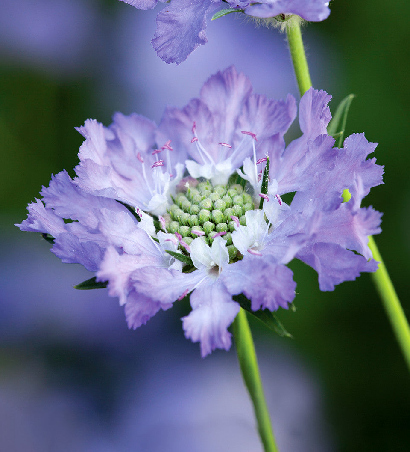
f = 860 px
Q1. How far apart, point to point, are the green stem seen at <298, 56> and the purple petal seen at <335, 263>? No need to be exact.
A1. 0.04 m.

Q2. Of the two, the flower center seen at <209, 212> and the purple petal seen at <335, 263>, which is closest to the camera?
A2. The purple petal.

